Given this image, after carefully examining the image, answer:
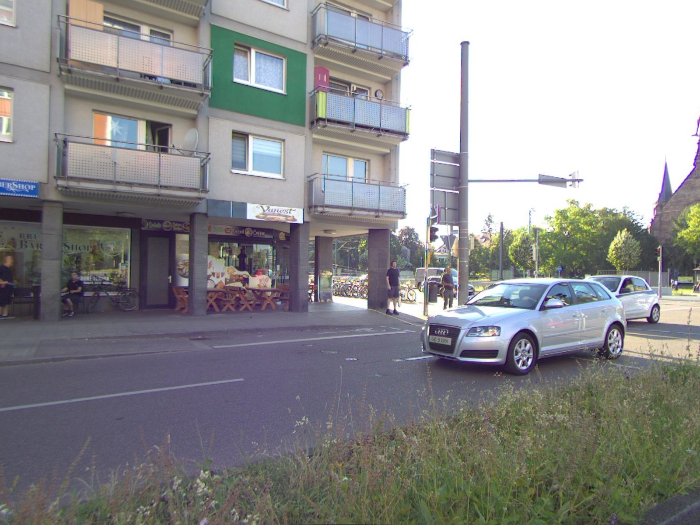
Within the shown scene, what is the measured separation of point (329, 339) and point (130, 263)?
352 inches

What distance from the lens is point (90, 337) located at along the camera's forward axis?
907 cm

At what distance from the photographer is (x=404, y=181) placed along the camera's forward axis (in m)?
16.2

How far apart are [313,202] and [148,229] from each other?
587cm

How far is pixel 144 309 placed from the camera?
13750mm

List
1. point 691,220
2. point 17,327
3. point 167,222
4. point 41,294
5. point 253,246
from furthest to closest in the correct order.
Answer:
point 691,220 > point 253,246 > point 167,222 > point 41,294 > point 17,327

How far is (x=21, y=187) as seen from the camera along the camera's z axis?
10.7 m

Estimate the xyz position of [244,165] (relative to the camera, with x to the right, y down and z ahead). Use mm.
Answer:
(-3473, -3056, 14131)

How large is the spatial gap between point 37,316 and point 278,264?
1091 cm

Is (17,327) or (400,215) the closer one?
(17,327)

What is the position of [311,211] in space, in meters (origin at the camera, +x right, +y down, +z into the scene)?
(-1.35, -1.69, 14.98)

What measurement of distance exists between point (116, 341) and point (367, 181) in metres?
9.65

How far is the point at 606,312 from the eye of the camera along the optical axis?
7806 mm

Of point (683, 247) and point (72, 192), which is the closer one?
point (72, 192)

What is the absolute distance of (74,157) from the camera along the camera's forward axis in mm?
10822

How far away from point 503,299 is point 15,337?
9898 mm

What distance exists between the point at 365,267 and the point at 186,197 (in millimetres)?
7485

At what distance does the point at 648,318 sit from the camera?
569 inches

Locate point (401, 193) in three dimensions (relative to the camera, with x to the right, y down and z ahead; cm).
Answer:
(190, -246, 1607)

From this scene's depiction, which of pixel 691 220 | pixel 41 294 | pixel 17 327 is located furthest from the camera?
pixel 691 220

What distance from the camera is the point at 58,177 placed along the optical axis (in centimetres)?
1072

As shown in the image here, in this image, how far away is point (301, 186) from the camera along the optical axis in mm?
15046

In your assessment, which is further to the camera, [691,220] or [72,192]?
[691,220]
